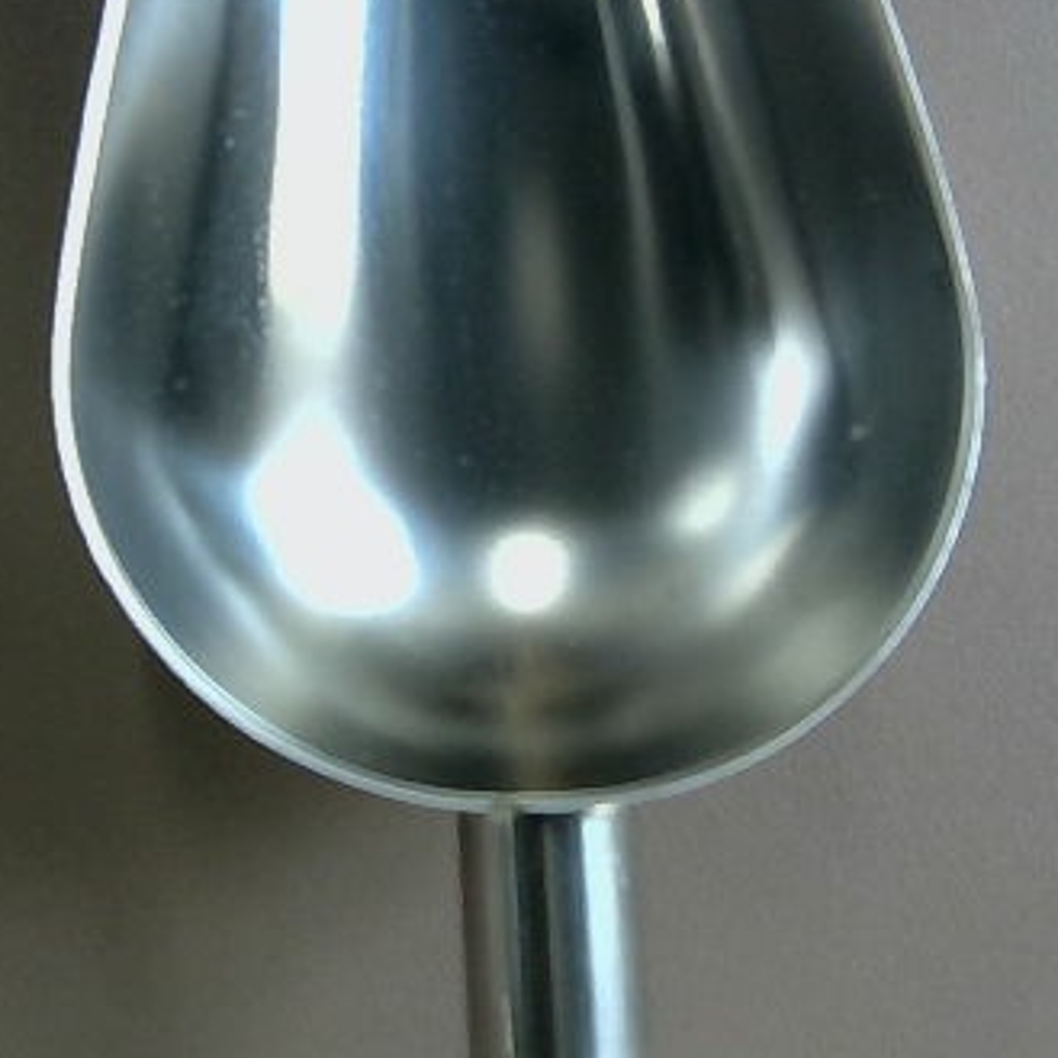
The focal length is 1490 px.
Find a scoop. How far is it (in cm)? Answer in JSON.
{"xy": [522, 352], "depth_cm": 18.5}
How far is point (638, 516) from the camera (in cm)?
18.1
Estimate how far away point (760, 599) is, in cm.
17.1
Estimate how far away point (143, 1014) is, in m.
0.195
